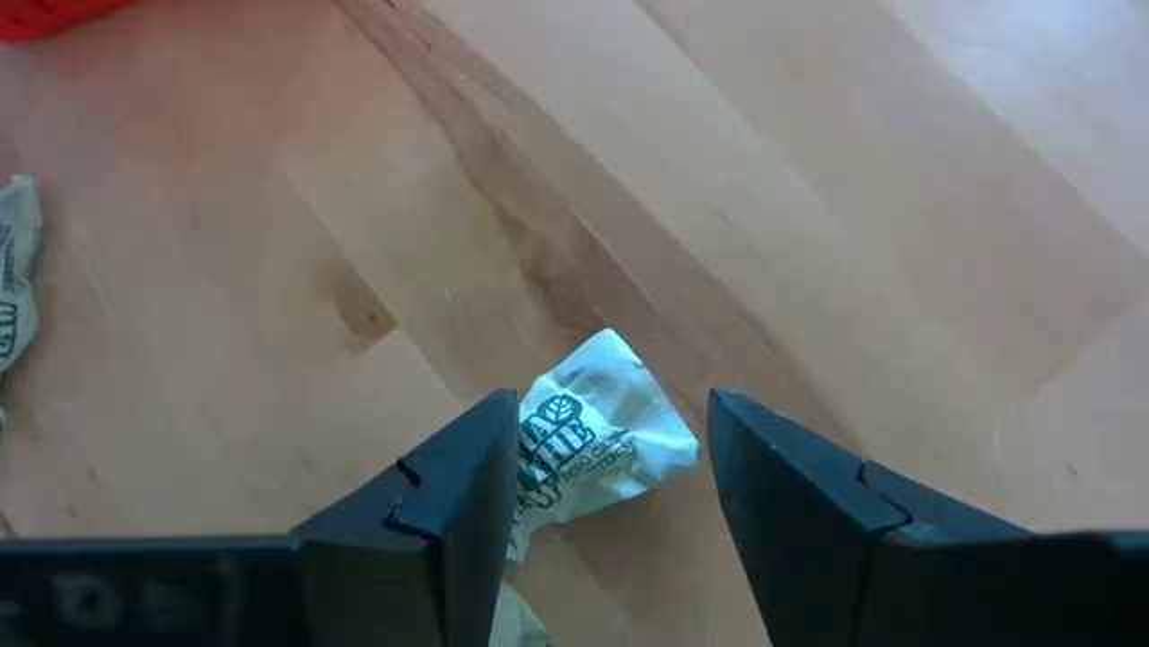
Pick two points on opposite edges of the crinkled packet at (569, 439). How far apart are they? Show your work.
Physical span ≈ 2.8 cm
Edges: (536, 379), (606, 505)
Span in pixels = √((606 - 536)² + (505 - 379)²) = 144 px
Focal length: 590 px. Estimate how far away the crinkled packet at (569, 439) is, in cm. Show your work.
Distance = focal length · physical span / span in pixels = 590 · 2.8 / 144 = 11.5 cm
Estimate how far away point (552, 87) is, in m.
0.13
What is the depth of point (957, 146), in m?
0.13
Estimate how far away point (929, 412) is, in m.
0.12
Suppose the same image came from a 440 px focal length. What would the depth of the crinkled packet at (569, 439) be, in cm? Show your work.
Distance = focal length · physical span / span in pixels = 440 · 2.8 / 144 = 8.6 cm
